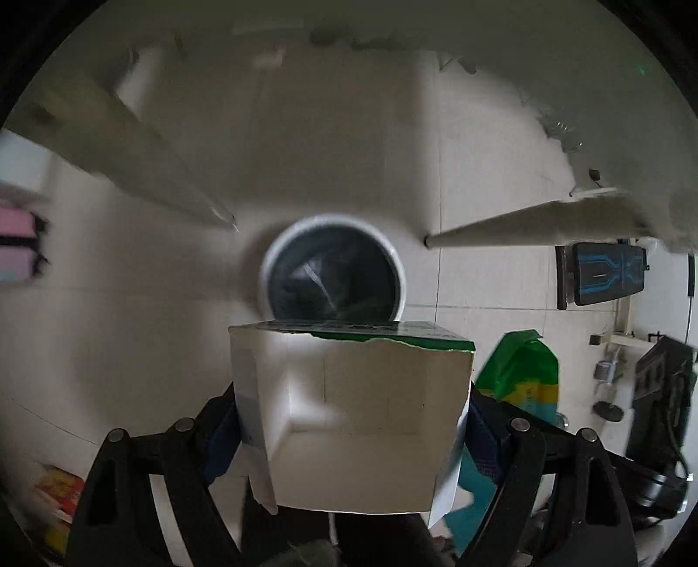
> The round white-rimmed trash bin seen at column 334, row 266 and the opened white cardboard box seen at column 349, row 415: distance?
522 millimeters
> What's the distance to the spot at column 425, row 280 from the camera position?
Around 776 millimeters.
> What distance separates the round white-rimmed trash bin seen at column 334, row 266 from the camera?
It's about 629 millimeters away.
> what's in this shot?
A gripper with two dark arms holds an open, empty white box near a round bin with a dark inside, on a pale tiled floor with table legs and assorted items around it.
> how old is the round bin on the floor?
Can't tell its age from the photo.
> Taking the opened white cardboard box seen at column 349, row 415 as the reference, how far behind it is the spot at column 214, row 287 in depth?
It's 516 millimeters deeper.
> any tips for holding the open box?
Squeeze it lightly from both sides, since the thin walls could crush easily.
